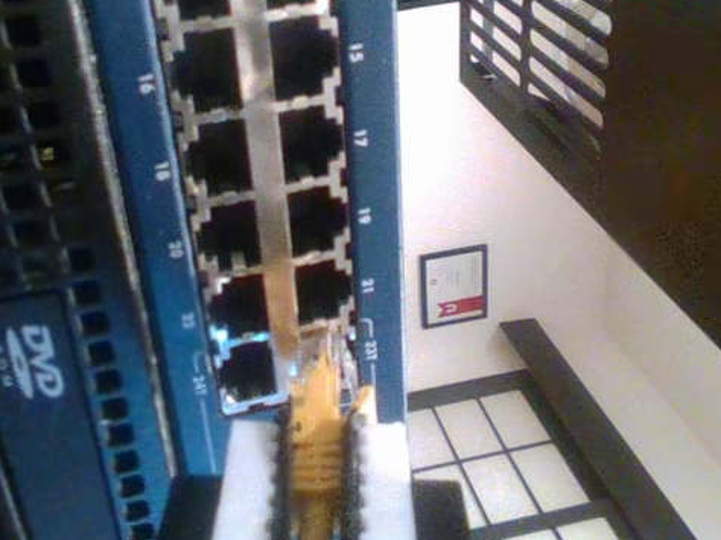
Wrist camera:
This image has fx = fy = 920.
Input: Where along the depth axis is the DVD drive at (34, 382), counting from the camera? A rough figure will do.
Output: Roughly 0.14 m from the viewpoint.
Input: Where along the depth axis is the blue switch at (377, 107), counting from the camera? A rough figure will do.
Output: Roughly 0.14 m from the viewpoint.
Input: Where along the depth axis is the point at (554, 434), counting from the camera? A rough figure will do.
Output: Roughly 4.26 m from the viewpoint.
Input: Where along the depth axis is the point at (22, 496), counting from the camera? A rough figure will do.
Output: Roughly 0.15 m from the viewpoint.
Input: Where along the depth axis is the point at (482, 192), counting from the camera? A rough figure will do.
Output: Roughly 4.02 m from the viewpoint.
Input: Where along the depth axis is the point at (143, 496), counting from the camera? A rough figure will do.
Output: Roughly 0.16 m from the viewpoint.
